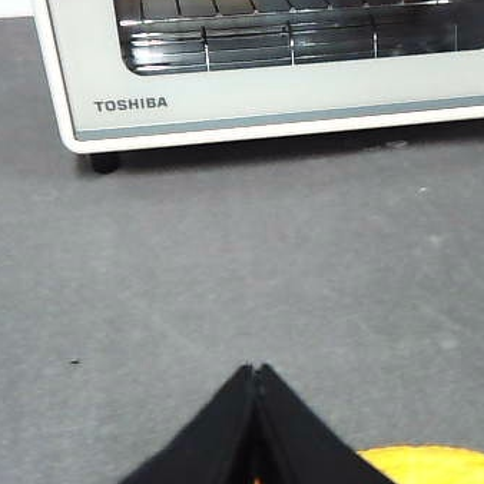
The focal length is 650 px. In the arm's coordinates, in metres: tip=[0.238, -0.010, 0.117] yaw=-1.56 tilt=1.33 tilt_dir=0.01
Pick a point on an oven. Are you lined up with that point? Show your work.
Oven: pixel (330, 27)
Where the gripper would land if lowered straight down: below the image
Gap right in the image ≈ 0.042 m
Gap up in the image ≈ 0.301 m
Image right, in the arm's axes = (cos(yaw), sin(yaw)) = (cos(-1.56), sin(-1.56)) = (0.011, -1.000)
Image up, in the arm's axes = (-sin(yaw), cos(yaw)) = (1.000, 0.011)
Move = gap right × image right + gap up × image up = 0.042 × (0.011, -1.000) + 0.301 × (1.000, 0.011) = (0.301, -0.039) m
Target = tip + move = (0.238, -0.010) + (0.301, -0.039) = (0.539, -0.049) m
Distance to move = √(0.301² + (-0.039)²) = 0.304 m
Lined up (within 0.02 m)? 0.304 ≥ 0.02, so no
